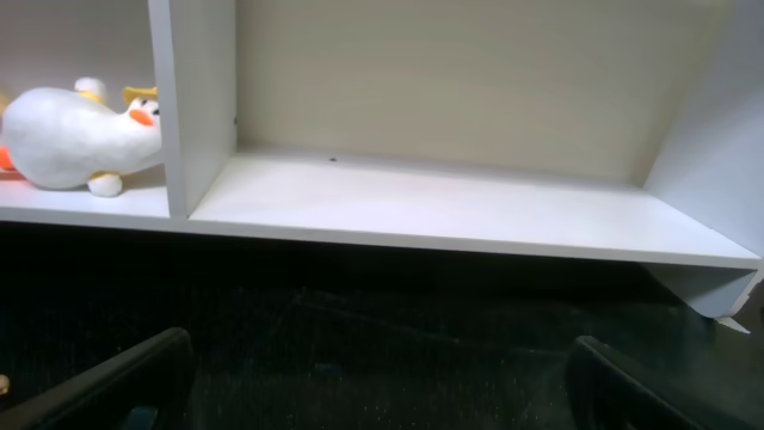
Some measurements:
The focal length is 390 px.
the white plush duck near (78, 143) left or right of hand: left
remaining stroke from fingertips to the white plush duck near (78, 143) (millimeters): 206
